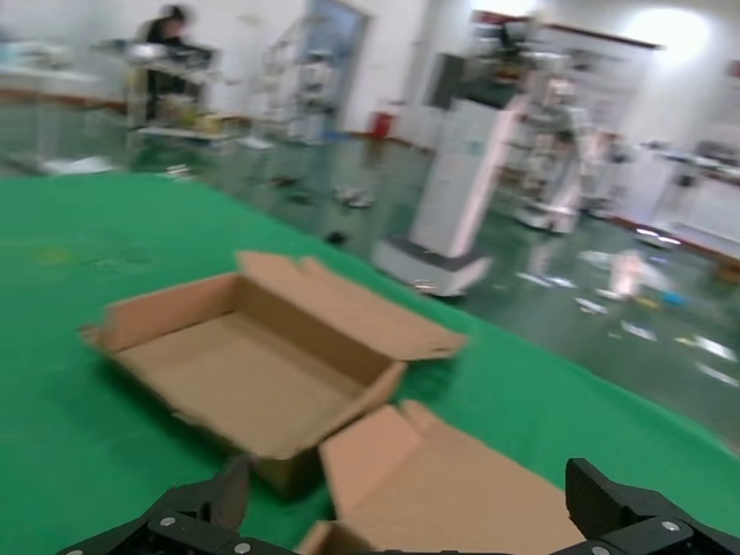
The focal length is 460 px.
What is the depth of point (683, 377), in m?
2.736
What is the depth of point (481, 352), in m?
0.675
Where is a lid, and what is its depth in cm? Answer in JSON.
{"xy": [374, 320], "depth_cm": 62.8}
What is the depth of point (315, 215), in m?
3.774
